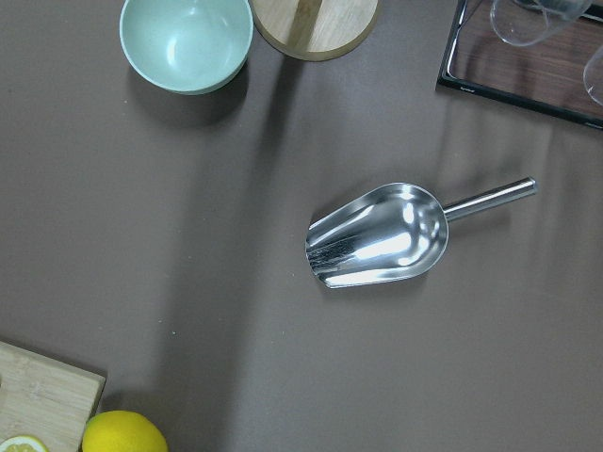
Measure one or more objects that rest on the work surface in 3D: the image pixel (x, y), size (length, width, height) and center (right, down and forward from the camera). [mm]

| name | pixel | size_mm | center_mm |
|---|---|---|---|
| metal scoop | [395, 231] | [229, 95, 54] | [118, -2, 453] |

